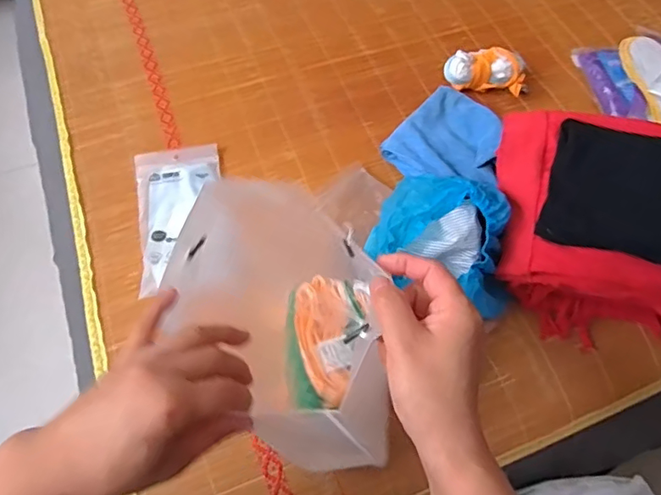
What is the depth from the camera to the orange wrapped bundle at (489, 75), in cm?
83.0
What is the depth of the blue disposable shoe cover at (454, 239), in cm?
61.9
